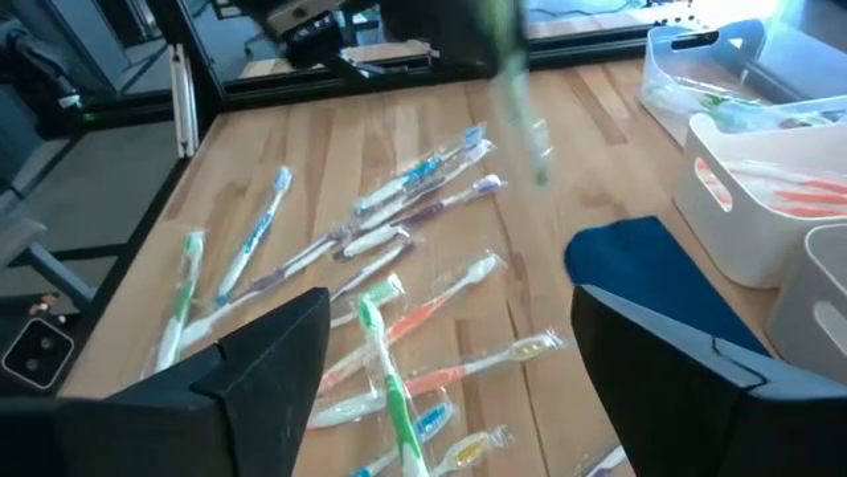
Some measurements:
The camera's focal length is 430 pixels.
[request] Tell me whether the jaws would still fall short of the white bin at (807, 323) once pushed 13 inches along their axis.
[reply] No
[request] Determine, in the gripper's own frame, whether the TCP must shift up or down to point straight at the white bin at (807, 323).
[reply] It's down in the gripper's frame.
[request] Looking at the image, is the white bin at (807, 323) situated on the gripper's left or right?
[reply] Going by the photo, right.
